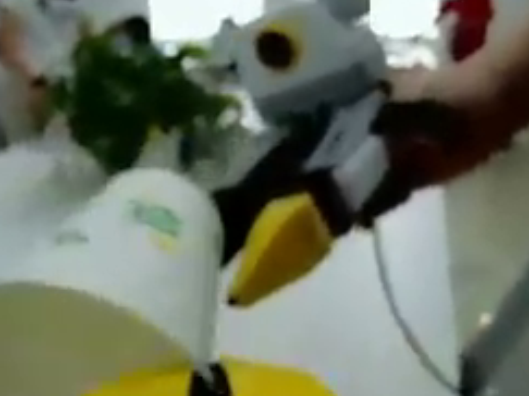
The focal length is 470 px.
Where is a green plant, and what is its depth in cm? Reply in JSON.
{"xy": [122, 94], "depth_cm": 80.0}
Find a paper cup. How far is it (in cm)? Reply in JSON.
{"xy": [114, 297], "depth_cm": 9.4}
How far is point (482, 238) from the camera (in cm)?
211.7
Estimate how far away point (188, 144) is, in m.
0.980
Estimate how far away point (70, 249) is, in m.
0.110
